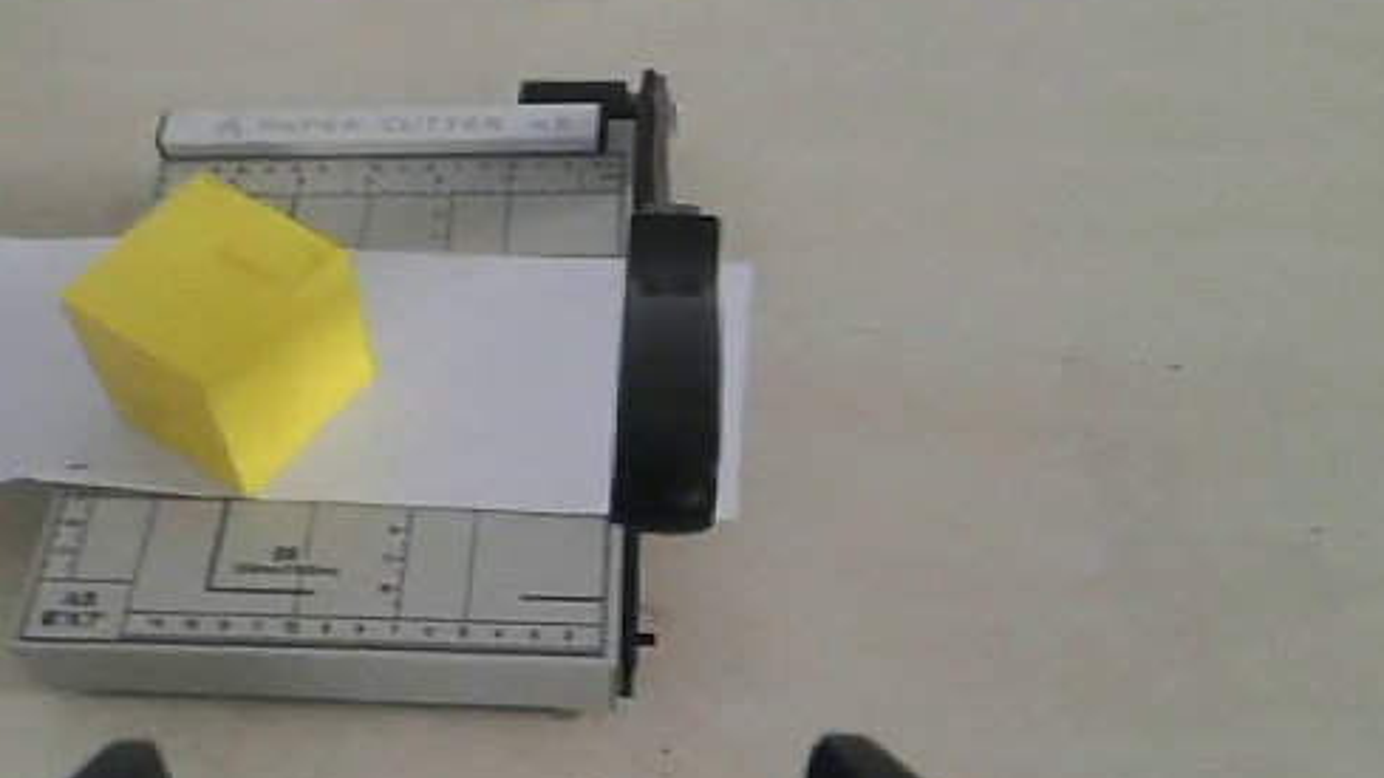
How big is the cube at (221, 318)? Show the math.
Actual size ≈ 8.1 cm
Opposite edges: (134, 229), (323, 423)
Apparent size = √((323 − 134)² + (423 − 229)²) = 271 px
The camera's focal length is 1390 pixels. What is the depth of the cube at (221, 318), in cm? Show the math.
Depth = focal length × actual size / apparent size = 1390 × 8.1 / 271 = 41.5 cm
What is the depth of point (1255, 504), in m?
0.439
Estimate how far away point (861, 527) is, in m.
0.447
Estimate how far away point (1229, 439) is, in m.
0.453
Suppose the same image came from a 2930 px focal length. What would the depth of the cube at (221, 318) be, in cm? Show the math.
Depth = focal length × actual size / apparent size = 2930 × 8.1 / 271 = 87.6 cm
